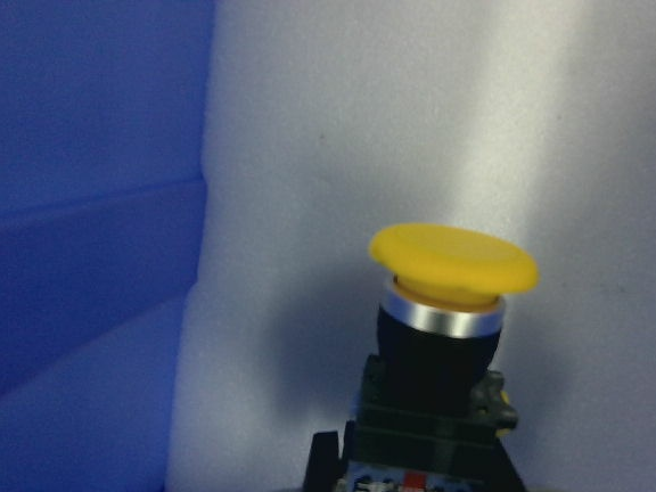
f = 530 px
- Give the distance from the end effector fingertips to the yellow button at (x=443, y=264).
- Around 0.07 m, I'd say.
